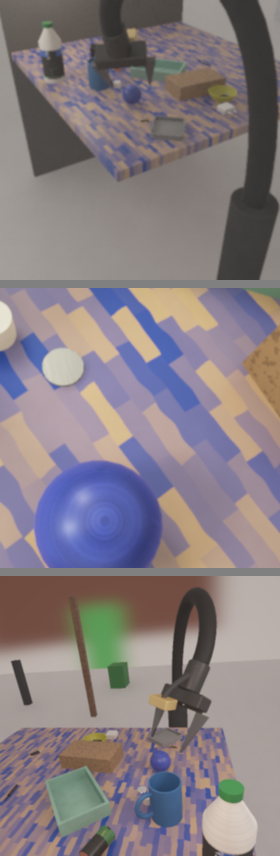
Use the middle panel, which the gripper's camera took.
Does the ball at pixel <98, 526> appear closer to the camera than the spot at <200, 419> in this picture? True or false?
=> true
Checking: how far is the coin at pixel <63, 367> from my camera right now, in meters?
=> 0.195 meters
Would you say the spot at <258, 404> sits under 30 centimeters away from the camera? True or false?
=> true
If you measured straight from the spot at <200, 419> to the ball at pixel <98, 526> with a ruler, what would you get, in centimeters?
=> 10.6 centimeters
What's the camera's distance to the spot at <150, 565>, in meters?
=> 0.173 meters
